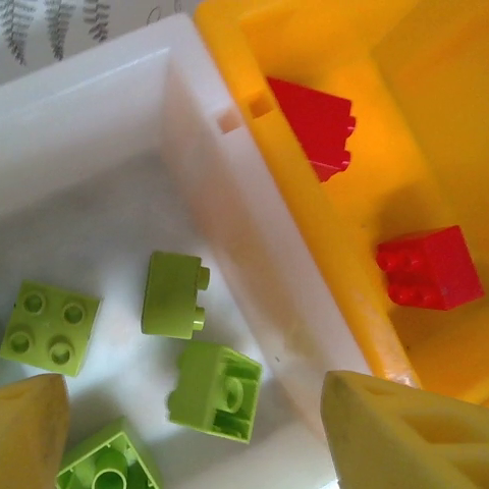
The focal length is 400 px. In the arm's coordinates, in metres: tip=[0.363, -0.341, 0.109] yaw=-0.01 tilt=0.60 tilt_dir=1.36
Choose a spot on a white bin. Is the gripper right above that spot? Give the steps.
White bin: at (62, 163)
Spot straight below the gripper: (168, 346)
Gap right in the image ≈ -0.042 m
Gap up in the image ≈ 0.072 m
Image right, in the arm's axes = (cos(yaw), sin(yaw)) = (cos(-0.01), sin(-0.01)) = (1.000, -0.010)
Image up, in the arm's axes = (-sin(yaw), cos(yaw)) = (0.010, 1.000)
Move = gap right × image right + gap up × image up = -0.042 × (1.000, -0.010) + 0.072 × (0.010, 1.000) = (-0.041, 0.072) m
Goal = tip + move = (0.363, -0.341) + (-0.041, 0.072) = (0.322, -0.269) m
Distance to move = √((-0.041)² + 0.072²) = 0.083 m
Lined up (within 0.02 m)? 0.083 ≥ 0.02, so no
